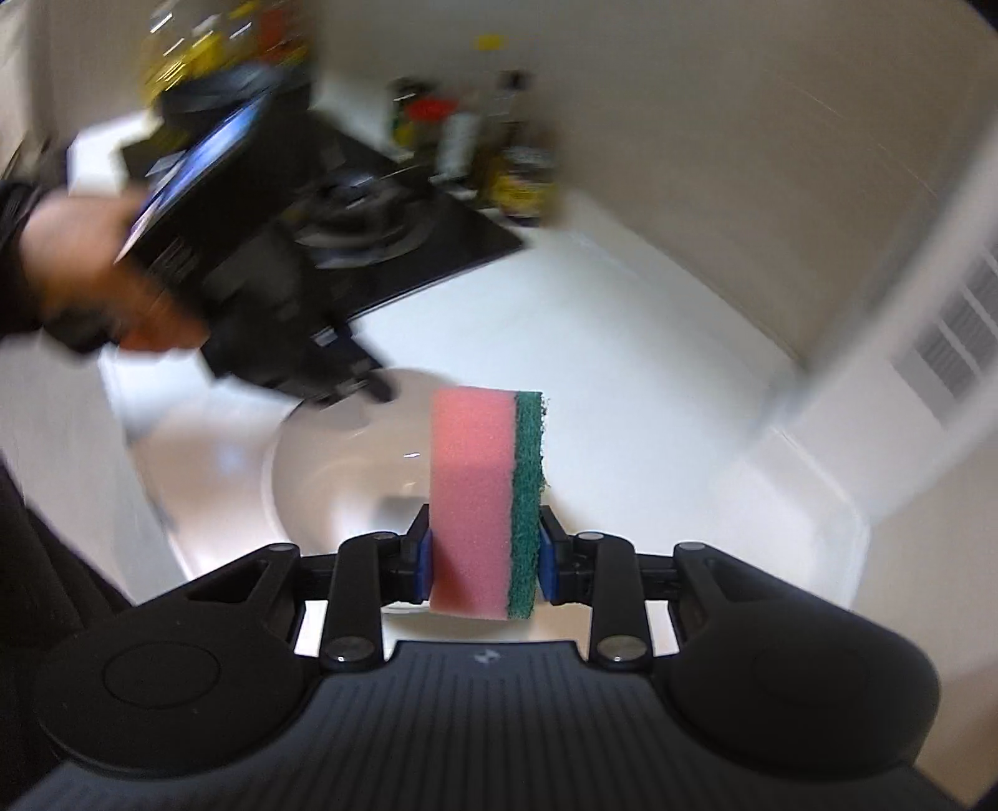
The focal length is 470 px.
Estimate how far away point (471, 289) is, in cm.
51.3
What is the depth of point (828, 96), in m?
0.300
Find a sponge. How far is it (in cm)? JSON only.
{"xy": [486, 480], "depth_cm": 12.5}
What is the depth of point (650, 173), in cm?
51.5
